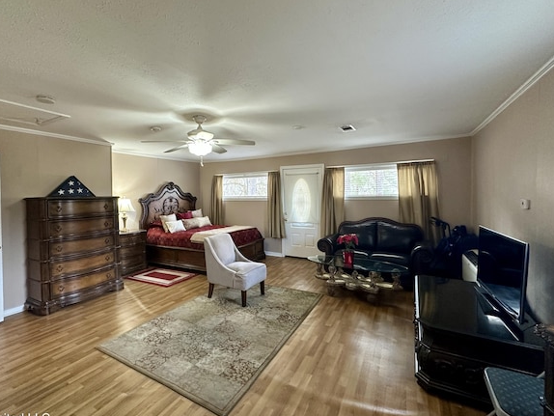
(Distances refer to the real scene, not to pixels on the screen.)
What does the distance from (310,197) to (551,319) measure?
4.27 metres

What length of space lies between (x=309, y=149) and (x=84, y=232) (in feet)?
14.2

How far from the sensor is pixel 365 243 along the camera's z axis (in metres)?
4.96

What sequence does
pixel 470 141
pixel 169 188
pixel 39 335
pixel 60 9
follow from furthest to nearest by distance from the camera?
pixel 169 188, pixel 470 141, pixel 39 335, pixel 60 9

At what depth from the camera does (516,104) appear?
2727 mm

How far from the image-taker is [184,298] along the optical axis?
12.2 feet

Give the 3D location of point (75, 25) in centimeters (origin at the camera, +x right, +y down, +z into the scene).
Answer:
(-115, -104, 141)

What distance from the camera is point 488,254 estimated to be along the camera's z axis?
2445mm

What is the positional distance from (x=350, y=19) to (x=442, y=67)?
1063mm

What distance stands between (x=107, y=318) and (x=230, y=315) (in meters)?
1.51

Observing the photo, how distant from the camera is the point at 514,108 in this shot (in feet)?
9.09

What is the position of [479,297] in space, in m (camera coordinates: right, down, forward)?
(1.90, 0.85, 2.51)

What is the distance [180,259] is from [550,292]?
5.12 metres

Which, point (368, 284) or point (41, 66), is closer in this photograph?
point (41, 66)

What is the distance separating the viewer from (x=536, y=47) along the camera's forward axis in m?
1.85

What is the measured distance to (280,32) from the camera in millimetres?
1557

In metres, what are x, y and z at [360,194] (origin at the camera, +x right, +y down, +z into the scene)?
(1.74, -0.29, 5.49)

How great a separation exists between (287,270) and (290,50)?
4.18 metres

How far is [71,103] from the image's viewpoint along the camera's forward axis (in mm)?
2531

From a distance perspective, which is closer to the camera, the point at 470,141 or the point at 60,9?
the point at 60,9

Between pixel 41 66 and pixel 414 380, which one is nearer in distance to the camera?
pixel 41 66

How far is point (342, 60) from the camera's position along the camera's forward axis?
190cm

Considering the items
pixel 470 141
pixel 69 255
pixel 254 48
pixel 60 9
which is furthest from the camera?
pixel 470 141
